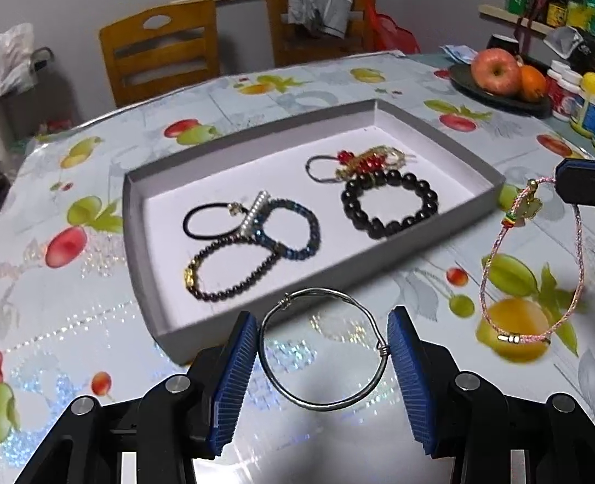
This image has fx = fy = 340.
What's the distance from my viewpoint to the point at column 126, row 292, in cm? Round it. 23 cm
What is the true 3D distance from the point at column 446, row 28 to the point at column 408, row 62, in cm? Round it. 70 cm
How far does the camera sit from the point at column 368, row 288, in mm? 226 mm
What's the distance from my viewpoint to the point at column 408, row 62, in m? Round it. 0.62 m
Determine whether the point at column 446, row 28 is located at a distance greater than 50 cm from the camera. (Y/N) Y
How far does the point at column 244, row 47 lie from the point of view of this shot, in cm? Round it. 117 cm
